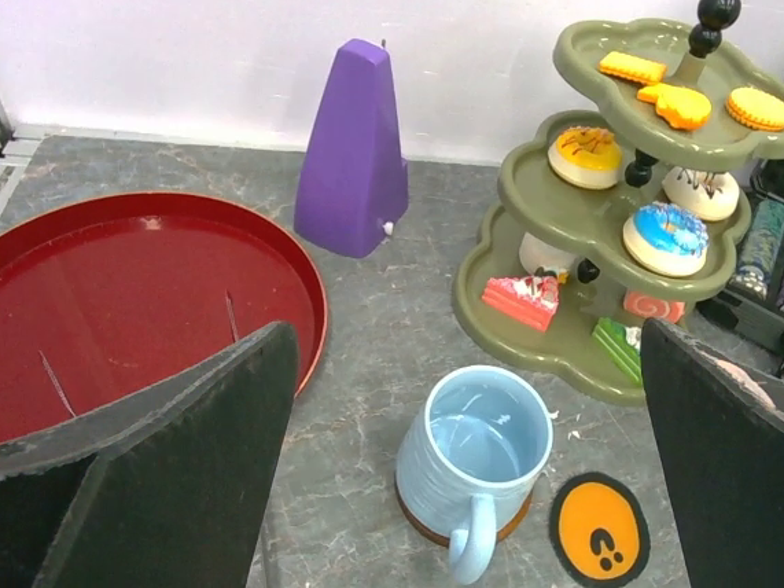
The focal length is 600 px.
Q1. Would the gripper still be short of the blue mug after advancing 78 millimetres in the direction it points?
A1. Yes.

Q2. Measure the sideways offset of the brown coaster near (434, 539) from the jaws. Tell me briefly.
A2. Should be 27 millimetres left.

Q3. The blue mug sideways from the fingers: how far? Tell me briefly.
A3. 7 millimetres right, more or less.

